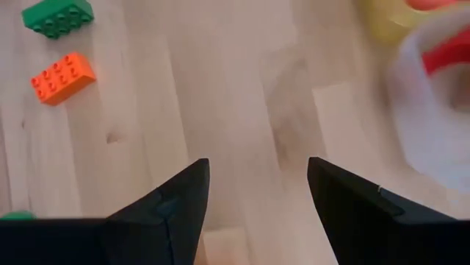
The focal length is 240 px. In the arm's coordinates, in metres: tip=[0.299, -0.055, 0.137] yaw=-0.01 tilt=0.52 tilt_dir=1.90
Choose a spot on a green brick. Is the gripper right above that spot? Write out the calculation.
Green brick: pixel (56, 17)
Going straight down, the gripper lands at: (269, 167)
Offset right in the picture ≈ -0.232 m
Offset up in the picture ≈ 0.165 m
Picture right, in the arm's axes = (cos(yaw), sin(yaw)) = (cos(-0.01), sin(-0.01)) = (1.000, -0.010)
Picture up, in the arm's axes = (-sin(yaw), cos(yaw)) = (0.010, 1.000)
Move = offset right * picture right + offset up * picture up = -0.232 * (1.000, -0.010) + 0.165 * (0.010, 1.000) = (-0.230, 0.167) m
Target = tip + move = (0.299, -0.055) + (-0.230, 0.167) = (0.069, 0.112) m
Distance to move = sqrt((-0.230)^2 + 0.167^2) = 0.284 m
Lined up (within 0.02 m)? 0.284 >= 0.02, so no
